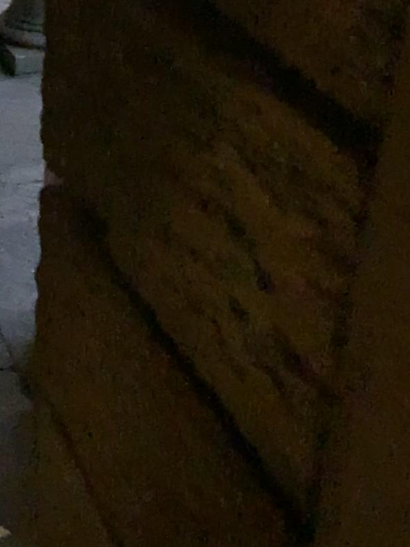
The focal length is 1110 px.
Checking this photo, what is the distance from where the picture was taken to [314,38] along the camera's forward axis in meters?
1.10

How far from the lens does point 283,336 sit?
1.28 metres

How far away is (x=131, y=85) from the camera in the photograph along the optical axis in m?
1.57

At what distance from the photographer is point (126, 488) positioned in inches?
73.5

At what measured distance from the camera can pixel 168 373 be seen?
162 cm

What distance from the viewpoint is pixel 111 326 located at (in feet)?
5.88

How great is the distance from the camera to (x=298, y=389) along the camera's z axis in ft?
4.15
